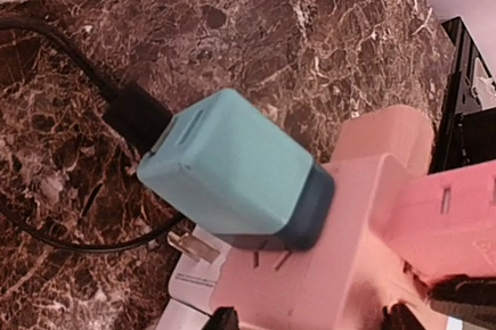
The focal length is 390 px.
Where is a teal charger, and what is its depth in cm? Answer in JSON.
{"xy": [222, 164], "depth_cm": 8.9}
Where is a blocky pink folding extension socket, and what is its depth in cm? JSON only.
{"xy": [319, 298], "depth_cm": 9.1}
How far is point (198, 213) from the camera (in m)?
0.101
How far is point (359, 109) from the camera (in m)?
0.308
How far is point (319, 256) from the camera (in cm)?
9.9
